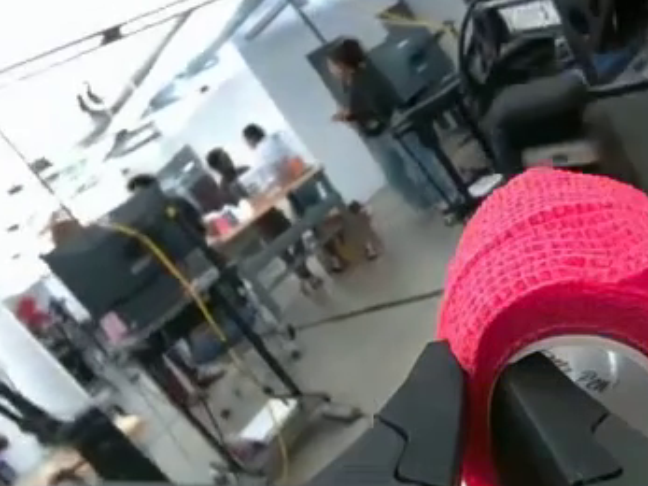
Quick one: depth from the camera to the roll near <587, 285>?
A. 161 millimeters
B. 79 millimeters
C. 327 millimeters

B

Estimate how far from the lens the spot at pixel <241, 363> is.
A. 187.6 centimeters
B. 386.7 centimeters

B

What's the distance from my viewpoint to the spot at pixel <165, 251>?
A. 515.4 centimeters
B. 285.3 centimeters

B

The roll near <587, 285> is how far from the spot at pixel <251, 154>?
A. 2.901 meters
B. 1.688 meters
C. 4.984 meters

C

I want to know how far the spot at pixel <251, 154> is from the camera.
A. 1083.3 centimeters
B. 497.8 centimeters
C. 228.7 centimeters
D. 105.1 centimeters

B

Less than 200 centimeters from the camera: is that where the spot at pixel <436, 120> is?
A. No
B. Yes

A

